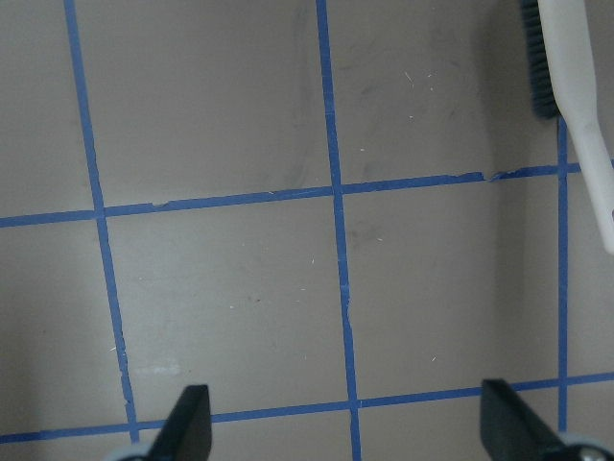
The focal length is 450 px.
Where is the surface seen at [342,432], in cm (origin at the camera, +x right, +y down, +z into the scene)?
(3.8, 22.6, 50.2)

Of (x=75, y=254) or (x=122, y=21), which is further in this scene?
(x=75, y=254)

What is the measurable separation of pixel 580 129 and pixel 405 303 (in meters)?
0.235

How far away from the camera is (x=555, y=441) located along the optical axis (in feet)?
0.363

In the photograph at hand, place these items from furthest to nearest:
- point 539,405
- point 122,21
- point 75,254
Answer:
point 539,405 → point 75,254 → point 122,21

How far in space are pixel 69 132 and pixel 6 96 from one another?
0.223ft

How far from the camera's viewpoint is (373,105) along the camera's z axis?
1.468 feet

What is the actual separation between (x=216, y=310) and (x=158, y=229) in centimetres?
10.5

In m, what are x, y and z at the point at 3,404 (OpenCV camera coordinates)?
(-0.334, 0.189, 0.484)

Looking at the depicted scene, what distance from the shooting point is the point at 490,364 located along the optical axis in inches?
19.48

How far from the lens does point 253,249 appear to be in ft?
1.529

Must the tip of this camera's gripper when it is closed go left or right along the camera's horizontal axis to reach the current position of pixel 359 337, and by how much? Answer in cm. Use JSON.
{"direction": "right", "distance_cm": 4.4}

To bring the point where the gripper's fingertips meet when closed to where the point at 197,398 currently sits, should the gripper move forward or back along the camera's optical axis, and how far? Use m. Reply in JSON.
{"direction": "back", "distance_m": 0.026}

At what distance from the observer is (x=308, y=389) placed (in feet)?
1.615

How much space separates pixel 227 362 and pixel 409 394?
0.204 meters

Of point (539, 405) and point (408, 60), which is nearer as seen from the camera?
point (408, 60)

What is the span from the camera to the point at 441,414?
1.649ft

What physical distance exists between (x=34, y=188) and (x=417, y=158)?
15.37 inches

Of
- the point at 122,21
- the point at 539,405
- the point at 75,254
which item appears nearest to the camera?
the point at 122,21

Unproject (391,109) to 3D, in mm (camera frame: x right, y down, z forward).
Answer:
(84, -123, 449)

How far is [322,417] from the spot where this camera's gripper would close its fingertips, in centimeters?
37.0

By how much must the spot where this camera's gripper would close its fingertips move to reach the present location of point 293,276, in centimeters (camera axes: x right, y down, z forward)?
(-2.8, -1.1, 31.1)

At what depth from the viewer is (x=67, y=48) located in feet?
1.402

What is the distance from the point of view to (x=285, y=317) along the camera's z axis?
47.9cm

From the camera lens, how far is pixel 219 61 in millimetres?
435

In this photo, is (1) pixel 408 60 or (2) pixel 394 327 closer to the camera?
(1) pixel 408 60

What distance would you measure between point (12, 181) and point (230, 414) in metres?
0.333
